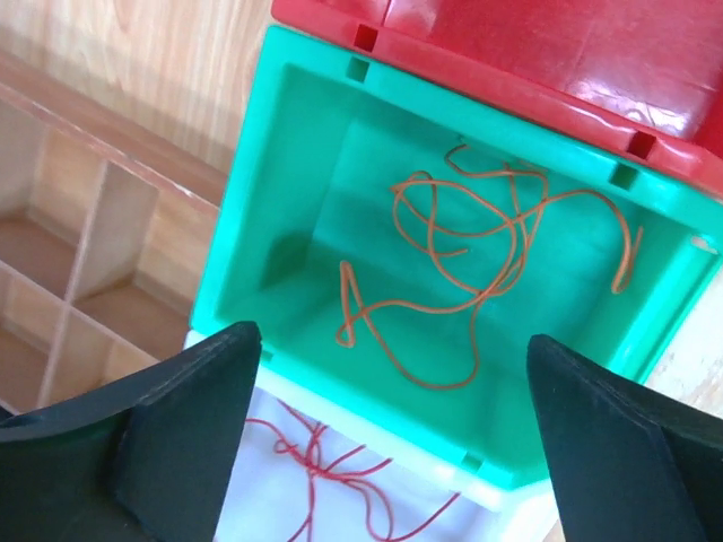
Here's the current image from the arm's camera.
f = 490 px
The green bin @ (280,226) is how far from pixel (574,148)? 125 mm
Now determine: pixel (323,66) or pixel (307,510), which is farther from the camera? pixel (307,510)
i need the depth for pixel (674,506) 66 mm
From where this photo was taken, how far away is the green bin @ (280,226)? 217 mm
